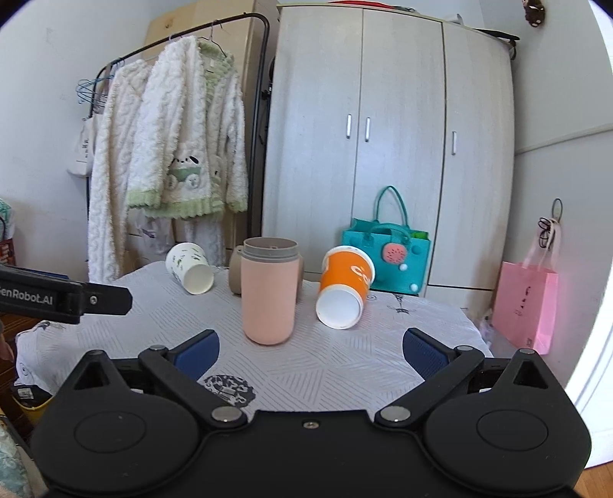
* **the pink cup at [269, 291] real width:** 0.059 metres
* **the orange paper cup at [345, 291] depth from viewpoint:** 0.349 metres
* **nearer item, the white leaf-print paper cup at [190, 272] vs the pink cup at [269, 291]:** the pink cup
